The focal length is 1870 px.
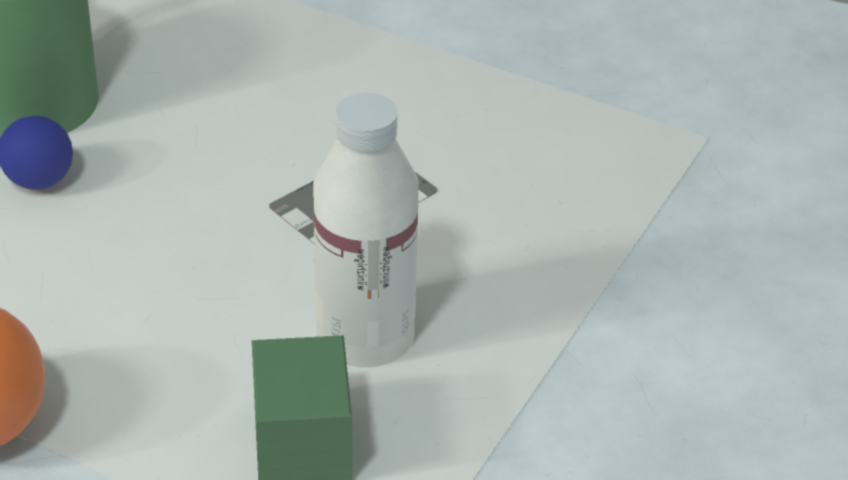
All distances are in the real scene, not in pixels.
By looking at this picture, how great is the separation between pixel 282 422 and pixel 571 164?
0.305 metres

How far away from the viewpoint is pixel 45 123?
3.505ft

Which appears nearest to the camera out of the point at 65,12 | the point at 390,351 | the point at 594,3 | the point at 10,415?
the point at 10,415

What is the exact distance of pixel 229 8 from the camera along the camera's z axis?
1233 mm

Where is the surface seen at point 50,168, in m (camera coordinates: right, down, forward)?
(-0.212, -0.041, 1.064)

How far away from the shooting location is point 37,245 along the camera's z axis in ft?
3.450

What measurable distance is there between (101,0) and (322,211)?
0.376 meters

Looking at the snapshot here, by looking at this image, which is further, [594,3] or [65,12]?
[594,3]

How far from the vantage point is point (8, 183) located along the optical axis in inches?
42.98

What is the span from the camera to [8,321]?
0.914 m

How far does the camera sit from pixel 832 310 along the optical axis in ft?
3.375

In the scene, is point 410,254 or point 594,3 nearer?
point 410,254

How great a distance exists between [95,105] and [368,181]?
297 mm

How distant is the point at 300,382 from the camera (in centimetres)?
90.8

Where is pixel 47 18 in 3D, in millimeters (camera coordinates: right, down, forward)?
(-215, -127, 1072)

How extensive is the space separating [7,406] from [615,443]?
0.992 feet

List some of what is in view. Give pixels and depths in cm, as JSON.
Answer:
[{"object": "ball", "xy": [35, 152], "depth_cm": 105.9}, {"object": "bottle", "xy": [366, 235], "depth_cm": 92.5}]

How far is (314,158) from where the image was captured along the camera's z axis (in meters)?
1.116
